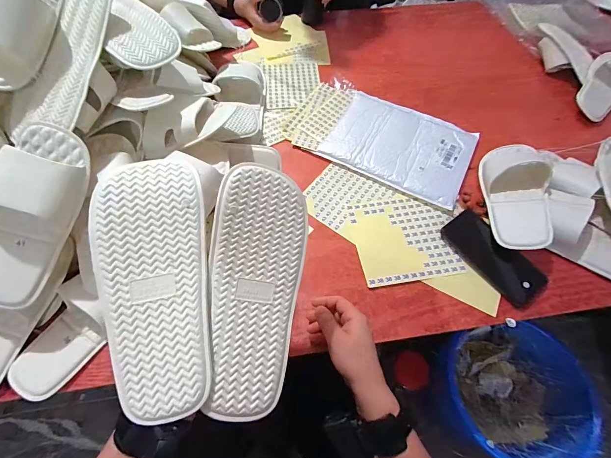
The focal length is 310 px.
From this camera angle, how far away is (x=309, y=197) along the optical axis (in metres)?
0.571

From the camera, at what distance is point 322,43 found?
80.2 centimetres

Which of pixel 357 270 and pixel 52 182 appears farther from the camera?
pixel 357 270

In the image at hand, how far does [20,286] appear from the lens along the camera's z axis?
0.366m

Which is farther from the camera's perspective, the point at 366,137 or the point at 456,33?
the point at 456,33

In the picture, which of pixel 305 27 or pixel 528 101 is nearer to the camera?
pixel 528 101

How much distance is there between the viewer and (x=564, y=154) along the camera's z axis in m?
0.588

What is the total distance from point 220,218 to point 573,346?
125.7 centimetres

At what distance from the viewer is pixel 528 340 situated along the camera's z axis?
763 millimetres

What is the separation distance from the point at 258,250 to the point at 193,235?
0.066 meters

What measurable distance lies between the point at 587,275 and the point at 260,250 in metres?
0.537

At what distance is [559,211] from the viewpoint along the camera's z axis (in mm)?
544

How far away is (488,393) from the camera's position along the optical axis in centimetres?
73.6

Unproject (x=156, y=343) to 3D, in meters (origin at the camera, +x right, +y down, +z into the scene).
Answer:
(-0.129, 0.098, 0.262)

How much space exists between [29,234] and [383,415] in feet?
1.570

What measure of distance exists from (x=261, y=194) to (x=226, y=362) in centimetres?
16.1

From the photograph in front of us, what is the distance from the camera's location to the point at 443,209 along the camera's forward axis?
567mm

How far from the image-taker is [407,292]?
49.9 cm

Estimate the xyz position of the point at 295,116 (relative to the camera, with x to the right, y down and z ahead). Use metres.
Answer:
(-0.024, -0.247, 0.659)

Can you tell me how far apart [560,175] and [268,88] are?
0.617 m

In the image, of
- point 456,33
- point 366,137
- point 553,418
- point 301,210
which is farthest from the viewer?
point 456,33

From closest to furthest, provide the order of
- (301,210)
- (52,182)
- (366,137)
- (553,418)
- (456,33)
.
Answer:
(301,210) → (52,182) → (366,137) → (553,418) → (456,33)

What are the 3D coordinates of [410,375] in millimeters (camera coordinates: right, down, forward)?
(266, 374, 824)
